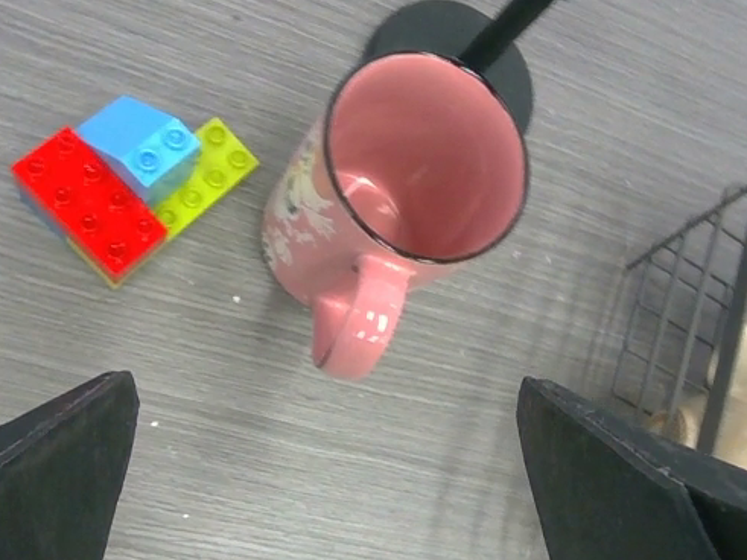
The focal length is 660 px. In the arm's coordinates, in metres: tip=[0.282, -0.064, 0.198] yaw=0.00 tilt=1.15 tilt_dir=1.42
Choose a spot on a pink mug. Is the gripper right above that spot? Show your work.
Pink mug: at (396, 200)
Going straight down, the gripper lands at: (205, 434)
Offset right in the picture ≈ 0.091 m
Offset up in the picture ≈ 0.123 m
Picture right, in the arm's axes = (cos(yaw), sin(yaw)) = (cos(0.00), sin(0.00)) = (1.000, 0.000)
Picture up, in the arm's axes = (-sin(yaw), cos(yaw)) = (0.000, 1.000)
Move = offset right · picture right + offset up · picture up = 0.091 · (1.000, 0.000) + 0.123 · (0.000, 1.000) = (0.091, 0.123) m
Target = tip + move = (0.282, -0.064) + (0.091, 0.123) = (0.373, 0.059) m
Length of the move = √(0.091² + 0.123²) = 0.153 m
Lined up (within 0.02 m)? 0.153 ≥ 0.02, so no
